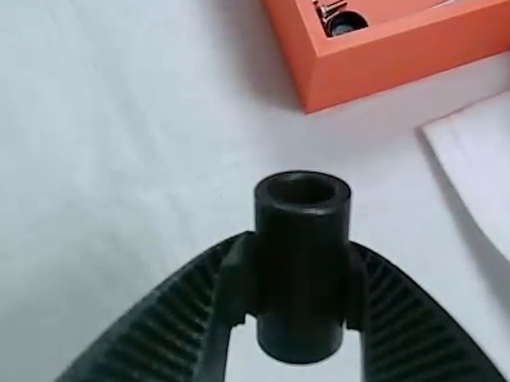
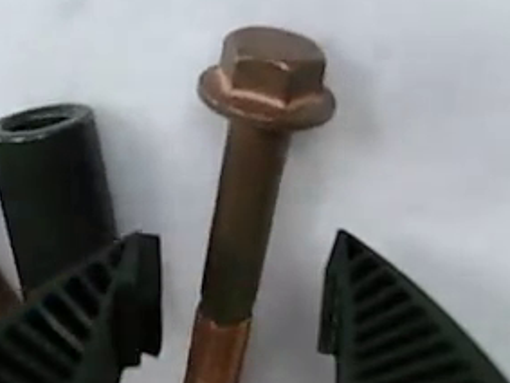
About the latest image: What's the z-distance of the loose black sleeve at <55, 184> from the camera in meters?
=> 0.141 m
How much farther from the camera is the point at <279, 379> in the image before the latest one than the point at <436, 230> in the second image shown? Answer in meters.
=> 0.059 m
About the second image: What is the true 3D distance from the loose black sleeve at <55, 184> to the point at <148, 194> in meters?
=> 0.020 m
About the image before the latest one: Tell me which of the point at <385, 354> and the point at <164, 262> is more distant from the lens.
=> the point at <164, 262>
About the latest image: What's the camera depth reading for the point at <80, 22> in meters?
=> 0.145 m
